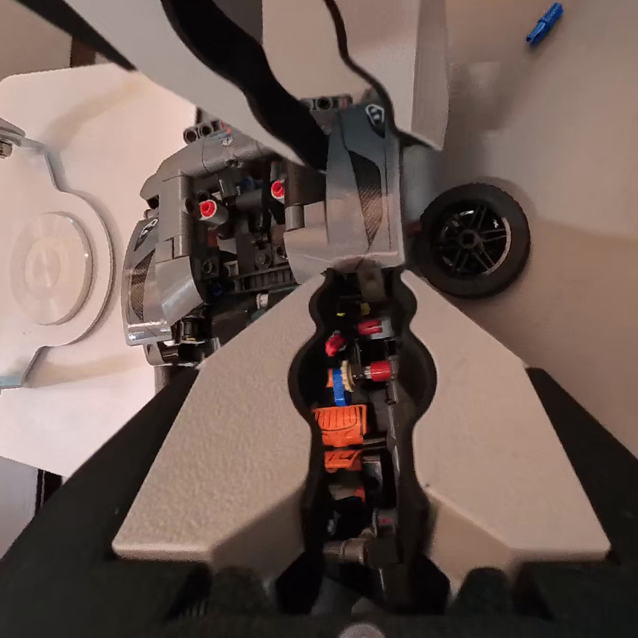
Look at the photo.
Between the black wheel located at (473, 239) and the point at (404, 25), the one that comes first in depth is the point at (404, 25).
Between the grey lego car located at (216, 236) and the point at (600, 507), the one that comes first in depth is the point at (600, 507).
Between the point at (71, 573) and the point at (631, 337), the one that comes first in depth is the point at (71, 573).
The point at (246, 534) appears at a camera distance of 6.6 centimeters.
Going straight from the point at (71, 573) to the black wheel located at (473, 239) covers 15.5 centimeters.
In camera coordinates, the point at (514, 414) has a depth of 8.0 centimeters.
